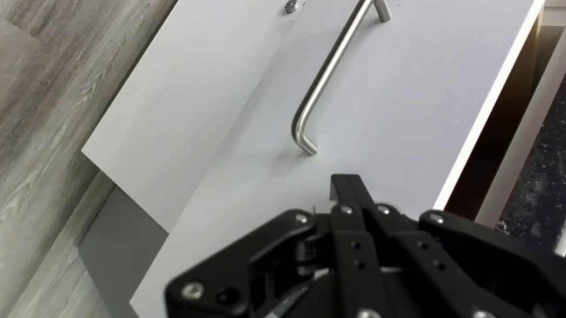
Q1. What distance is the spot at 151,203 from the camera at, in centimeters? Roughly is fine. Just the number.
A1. 56

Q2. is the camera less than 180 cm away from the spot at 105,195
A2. Yes

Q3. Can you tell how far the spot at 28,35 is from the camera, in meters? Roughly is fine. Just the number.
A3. 0.66

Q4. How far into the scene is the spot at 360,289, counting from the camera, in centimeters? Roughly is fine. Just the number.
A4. 8

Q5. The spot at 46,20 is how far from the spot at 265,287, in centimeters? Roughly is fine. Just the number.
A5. 83

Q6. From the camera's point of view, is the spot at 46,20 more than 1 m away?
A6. No

